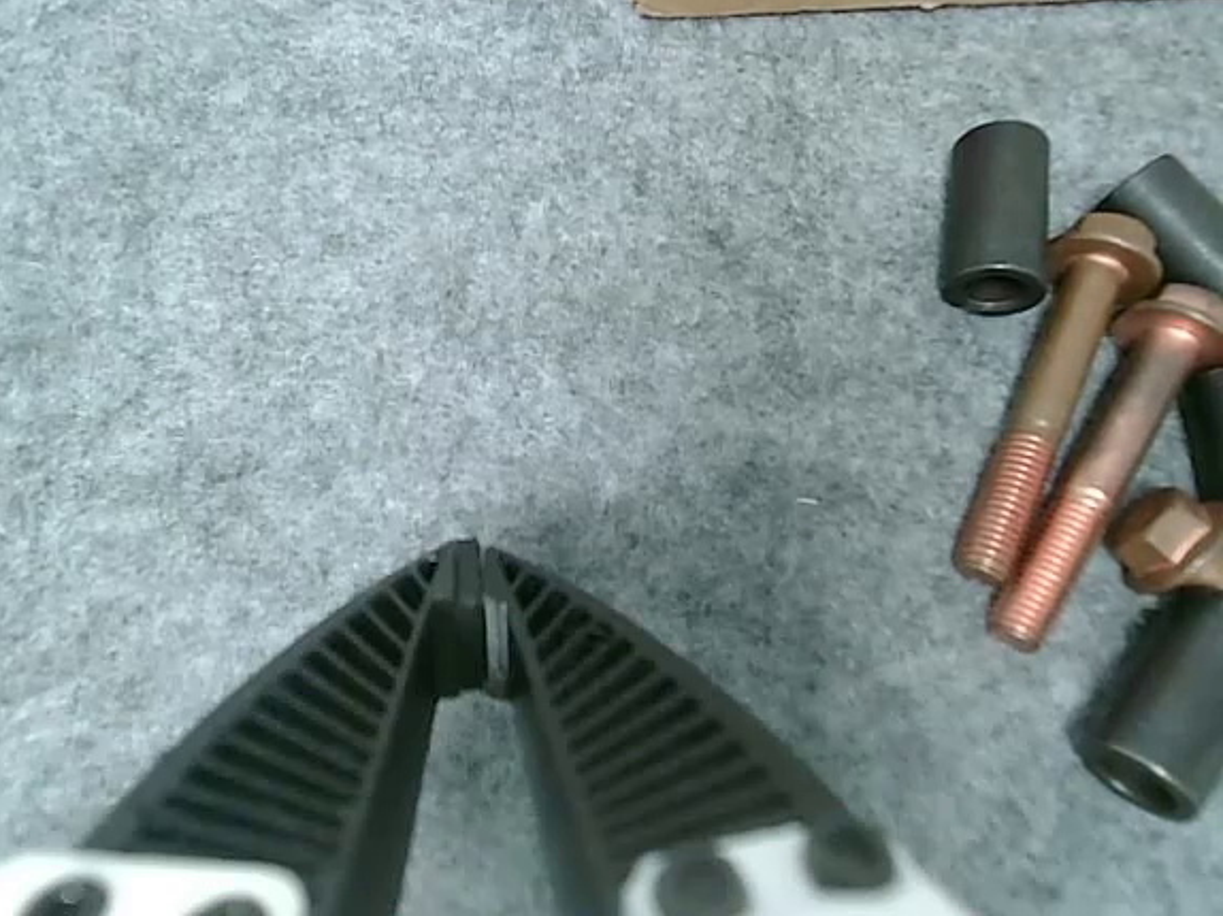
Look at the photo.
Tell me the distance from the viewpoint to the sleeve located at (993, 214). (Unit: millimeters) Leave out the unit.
181

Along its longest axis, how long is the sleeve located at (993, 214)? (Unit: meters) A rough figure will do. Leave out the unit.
0.04

